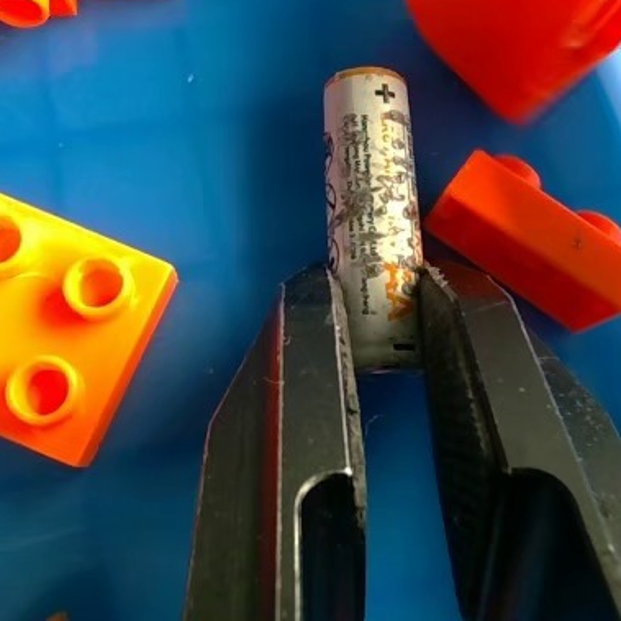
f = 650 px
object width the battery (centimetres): 1.3
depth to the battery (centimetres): 9.2
